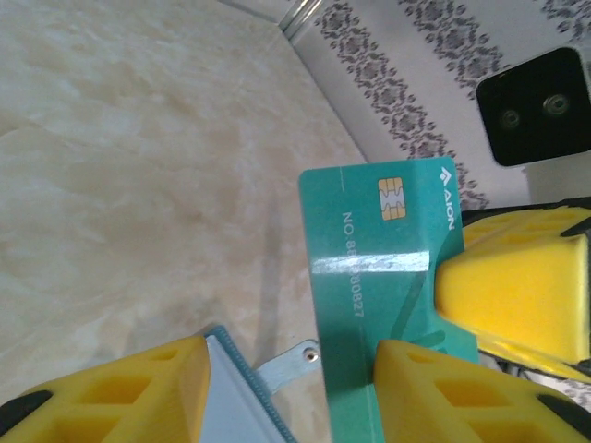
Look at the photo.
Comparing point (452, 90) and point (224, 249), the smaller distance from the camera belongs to point (224, 249).
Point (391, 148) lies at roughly 660 millimeters from the camera.
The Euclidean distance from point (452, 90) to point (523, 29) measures 117 millimeters.
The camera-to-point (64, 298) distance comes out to 204 millimeters.
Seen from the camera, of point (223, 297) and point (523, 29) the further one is point (523, 29).
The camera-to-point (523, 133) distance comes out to 156 millimeters.
